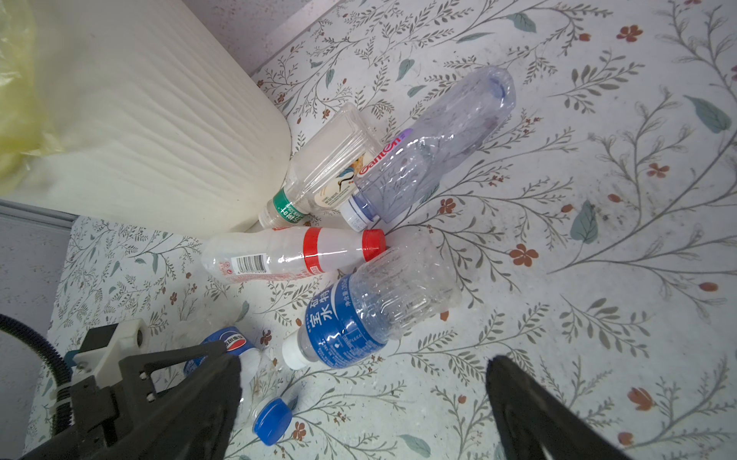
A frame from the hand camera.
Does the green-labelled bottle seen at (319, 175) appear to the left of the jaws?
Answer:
Yes.
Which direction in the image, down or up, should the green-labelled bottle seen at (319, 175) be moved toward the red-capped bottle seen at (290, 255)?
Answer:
Down.
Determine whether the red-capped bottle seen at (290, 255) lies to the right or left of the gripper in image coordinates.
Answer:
Left.
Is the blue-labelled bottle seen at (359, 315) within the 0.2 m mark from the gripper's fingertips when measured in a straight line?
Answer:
Yes.
